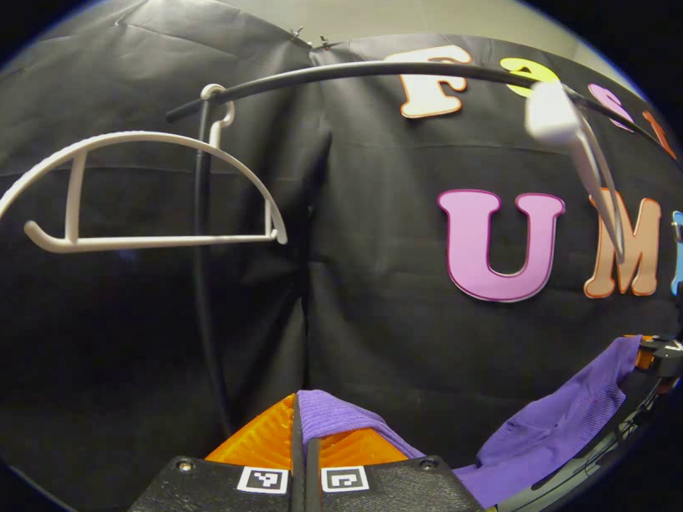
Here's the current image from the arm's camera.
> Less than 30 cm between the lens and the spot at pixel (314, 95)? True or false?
false
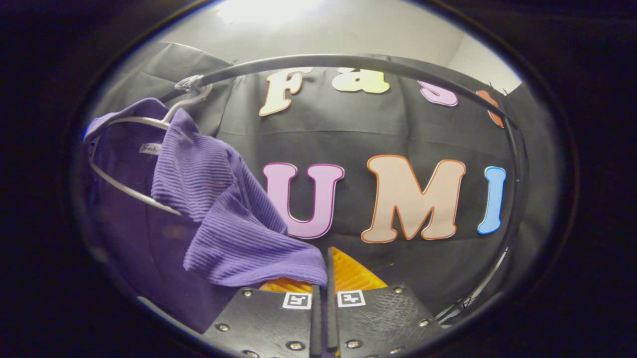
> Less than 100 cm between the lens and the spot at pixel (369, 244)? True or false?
true
